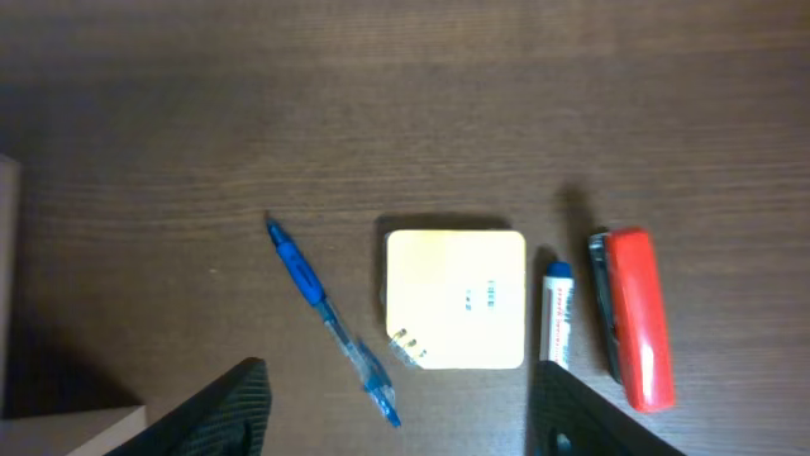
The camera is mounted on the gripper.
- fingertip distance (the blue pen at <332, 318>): 161 millimeters
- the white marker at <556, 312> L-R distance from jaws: right by 89 millimeters
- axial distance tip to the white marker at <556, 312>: 125 millimeters
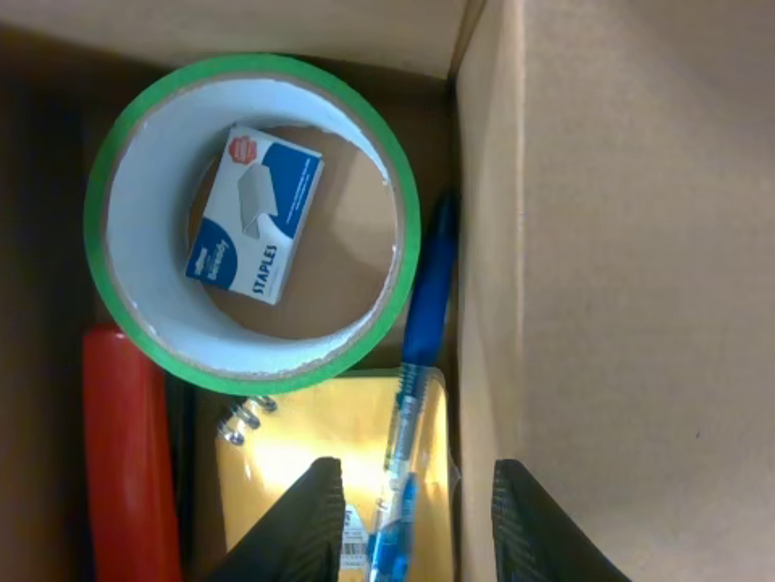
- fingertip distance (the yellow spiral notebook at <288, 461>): 95 millimeters
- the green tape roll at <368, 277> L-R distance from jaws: left by 19 millimeters
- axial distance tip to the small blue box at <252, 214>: 94 millimeters
